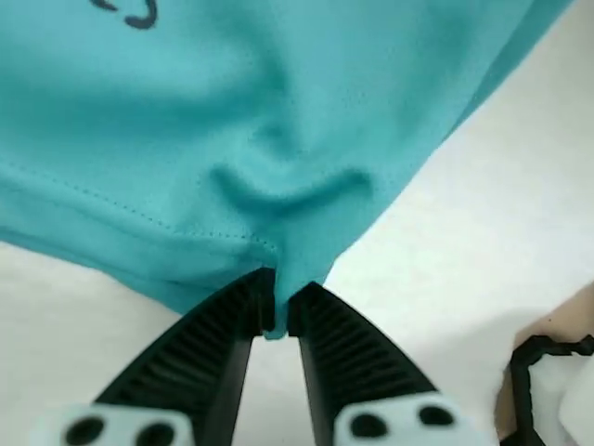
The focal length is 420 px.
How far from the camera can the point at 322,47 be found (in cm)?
10.9

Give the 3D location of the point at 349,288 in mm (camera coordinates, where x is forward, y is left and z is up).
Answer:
(150, -19, -23)

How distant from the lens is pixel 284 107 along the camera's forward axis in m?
0.114

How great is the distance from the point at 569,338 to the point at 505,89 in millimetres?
123

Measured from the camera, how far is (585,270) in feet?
0.544

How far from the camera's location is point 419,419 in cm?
7.5

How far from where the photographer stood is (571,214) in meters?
0.152

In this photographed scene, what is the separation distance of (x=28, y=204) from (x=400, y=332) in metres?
0.133

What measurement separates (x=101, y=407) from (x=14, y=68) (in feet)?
0.264

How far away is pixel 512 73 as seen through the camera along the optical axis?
12.6 cm

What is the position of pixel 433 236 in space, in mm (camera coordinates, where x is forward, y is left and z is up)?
(147, -48, -4)

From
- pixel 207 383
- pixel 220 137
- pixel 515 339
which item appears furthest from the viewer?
pixel 515 339

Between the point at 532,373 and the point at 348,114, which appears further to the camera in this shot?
the point at 532,373

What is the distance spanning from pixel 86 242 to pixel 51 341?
4.6cm

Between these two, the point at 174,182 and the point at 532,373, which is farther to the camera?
the point at 532,373

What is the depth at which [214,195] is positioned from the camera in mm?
121

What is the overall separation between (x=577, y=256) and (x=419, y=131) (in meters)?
0.091

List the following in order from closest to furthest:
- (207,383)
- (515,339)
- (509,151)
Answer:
(207,383), (509,151), (515,339)

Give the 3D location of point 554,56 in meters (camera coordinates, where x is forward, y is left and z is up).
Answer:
(0.125, -0.077, 0.050)

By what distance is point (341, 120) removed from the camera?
0.119m

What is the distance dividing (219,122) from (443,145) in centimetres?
6.9

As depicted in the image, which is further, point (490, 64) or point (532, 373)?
point (532, 373)

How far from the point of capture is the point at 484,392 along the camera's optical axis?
7.50 inches
